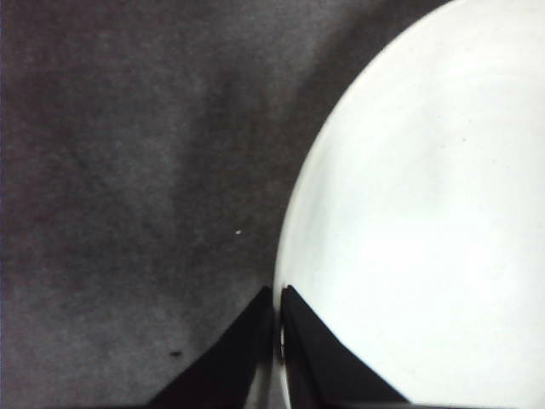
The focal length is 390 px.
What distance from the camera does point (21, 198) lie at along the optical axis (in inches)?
4.70

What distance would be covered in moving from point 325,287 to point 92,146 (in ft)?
0.299

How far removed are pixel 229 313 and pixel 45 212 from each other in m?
0.068

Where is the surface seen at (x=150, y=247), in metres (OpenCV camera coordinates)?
(-0.043, 0.014, 0.129)

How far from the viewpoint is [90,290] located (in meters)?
0.127

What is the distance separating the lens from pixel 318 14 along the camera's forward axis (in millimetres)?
132

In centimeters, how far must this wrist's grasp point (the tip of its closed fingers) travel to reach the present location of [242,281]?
2.0

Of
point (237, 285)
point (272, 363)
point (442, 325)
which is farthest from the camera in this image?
point (442, 325)

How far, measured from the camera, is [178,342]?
0.444ft

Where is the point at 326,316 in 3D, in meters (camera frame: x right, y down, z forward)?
(0.017, 0.040, 0.140)

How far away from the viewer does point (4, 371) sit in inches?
4.88

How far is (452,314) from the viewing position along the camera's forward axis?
0.160m

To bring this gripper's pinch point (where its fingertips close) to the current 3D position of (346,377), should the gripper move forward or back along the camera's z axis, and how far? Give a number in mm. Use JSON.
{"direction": "back", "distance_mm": 49}

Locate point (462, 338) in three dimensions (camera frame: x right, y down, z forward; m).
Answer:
(0.077, 0.056, 0.163)

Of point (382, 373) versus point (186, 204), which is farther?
point (382, 373)

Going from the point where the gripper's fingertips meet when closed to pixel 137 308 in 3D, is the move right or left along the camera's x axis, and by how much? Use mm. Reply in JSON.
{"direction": "left", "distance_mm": 49}

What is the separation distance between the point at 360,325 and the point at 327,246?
36 mm

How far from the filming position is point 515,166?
0.518ft

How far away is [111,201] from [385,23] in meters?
0.112

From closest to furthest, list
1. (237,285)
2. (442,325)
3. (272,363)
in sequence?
(272,363) < (237,285) < (442,325)

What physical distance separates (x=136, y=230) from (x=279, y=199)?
0.161 feet

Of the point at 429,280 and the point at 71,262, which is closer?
the point at 71,262

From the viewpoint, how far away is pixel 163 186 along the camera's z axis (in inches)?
5.04

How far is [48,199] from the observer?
12.1 centimetres

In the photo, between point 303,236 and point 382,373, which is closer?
point 303,236

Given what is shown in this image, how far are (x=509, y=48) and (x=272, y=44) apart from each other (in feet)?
0.283

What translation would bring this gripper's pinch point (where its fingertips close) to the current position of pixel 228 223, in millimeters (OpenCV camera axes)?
(-18, -23, 11)
